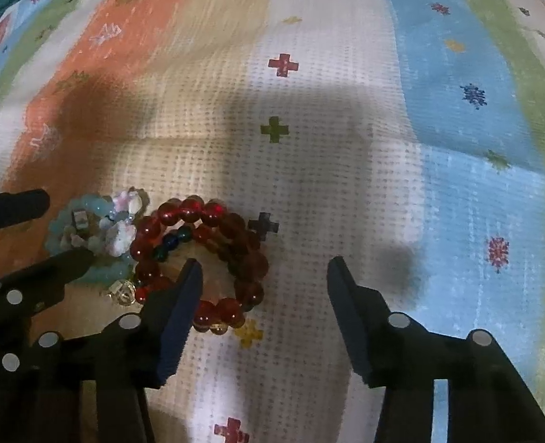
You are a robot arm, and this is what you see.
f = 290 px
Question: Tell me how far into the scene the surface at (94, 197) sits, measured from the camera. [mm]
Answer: 163 millimeters

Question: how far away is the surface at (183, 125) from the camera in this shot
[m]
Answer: 0.170 meters

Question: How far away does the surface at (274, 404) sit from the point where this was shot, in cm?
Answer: 12.4 centimeters

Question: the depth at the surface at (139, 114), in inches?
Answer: 7.0 inches

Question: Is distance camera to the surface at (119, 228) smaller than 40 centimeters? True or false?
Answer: True

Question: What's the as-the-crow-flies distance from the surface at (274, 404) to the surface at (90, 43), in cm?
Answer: 33.2 centimeters

